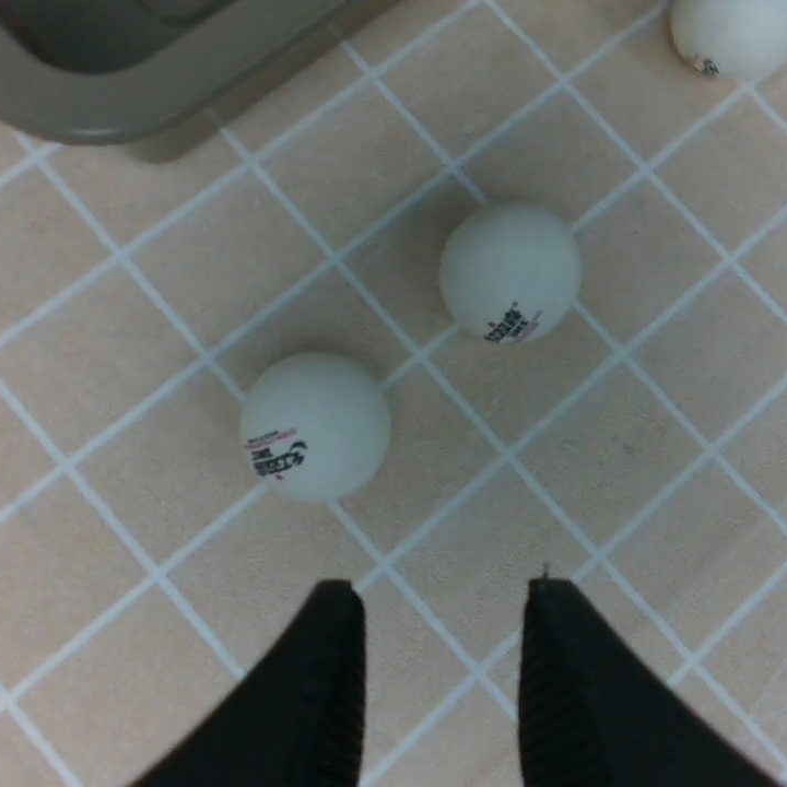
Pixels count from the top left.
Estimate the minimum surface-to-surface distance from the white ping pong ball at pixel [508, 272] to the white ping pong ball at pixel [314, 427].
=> 3 cm
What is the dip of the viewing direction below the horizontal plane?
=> 75 degrees
